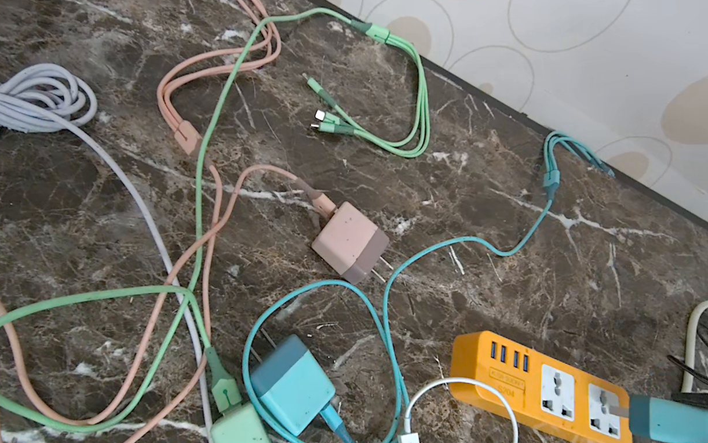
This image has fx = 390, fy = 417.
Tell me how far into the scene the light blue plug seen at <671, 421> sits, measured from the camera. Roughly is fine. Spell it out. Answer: twenty-eight centimetres
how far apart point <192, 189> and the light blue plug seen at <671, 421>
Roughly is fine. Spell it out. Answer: thirty-seven centimetres
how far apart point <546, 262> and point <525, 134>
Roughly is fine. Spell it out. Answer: fourteen centimetres
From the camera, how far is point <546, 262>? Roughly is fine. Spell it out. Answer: forty-one centimetres
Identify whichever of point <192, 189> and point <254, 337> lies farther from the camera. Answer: point <192, 189>
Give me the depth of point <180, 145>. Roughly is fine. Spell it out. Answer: twenty-nine centimetres
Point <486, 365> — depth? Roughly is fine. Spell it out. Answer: thirty centimetres
